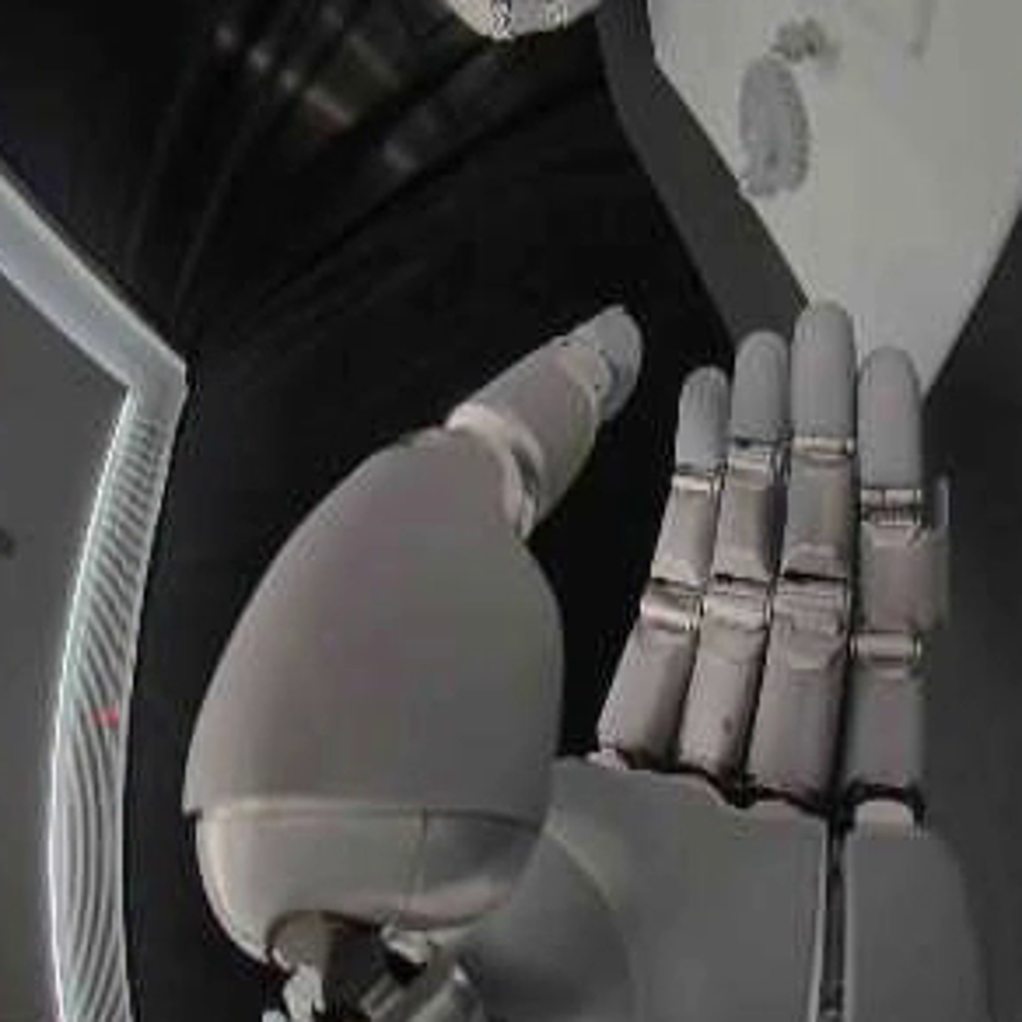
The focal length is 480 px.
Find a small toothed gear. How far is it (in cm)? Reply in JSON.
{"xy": [775, 124], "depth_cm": 16.7}
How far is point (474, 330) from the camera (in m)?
1.398
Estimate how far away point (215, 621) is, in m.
1.301
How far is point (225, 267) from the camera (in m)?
1.340
